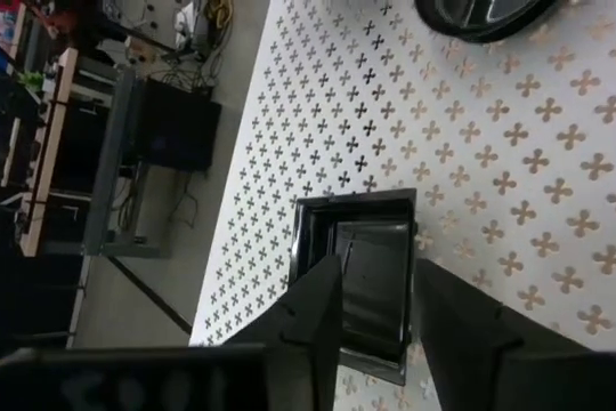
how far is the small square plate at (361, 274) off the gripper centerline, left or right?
left by 0.5 centimeters

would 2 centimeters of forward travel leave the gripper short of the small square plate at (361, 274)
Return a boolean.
true

